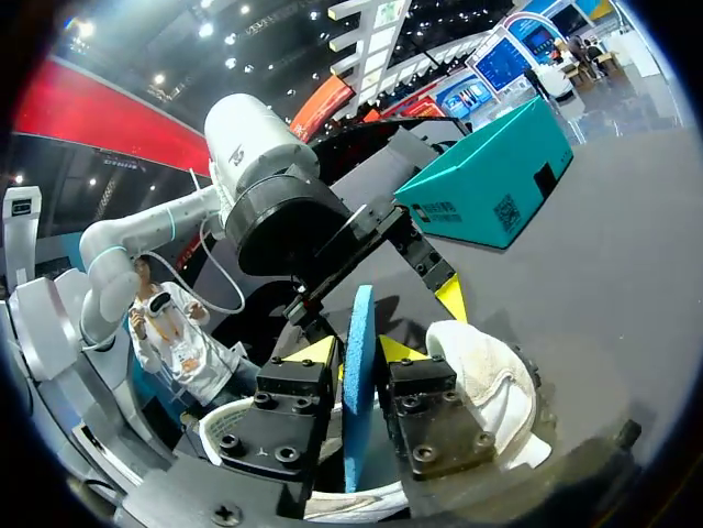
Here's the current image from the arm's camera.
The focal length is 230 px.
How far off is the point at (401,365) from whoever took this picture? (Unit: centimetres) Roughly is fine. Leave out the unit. 8
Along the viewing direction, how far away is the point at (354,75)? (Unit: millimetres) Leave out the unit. 5899
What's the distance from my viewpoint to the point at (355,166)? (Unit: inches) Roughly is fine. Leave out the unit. 100
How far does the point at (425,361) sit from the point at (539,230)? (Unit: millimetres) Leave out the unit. 299
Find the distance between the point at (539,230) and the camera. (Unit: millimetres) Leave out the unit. 256
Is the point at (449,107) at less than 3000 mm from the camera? No
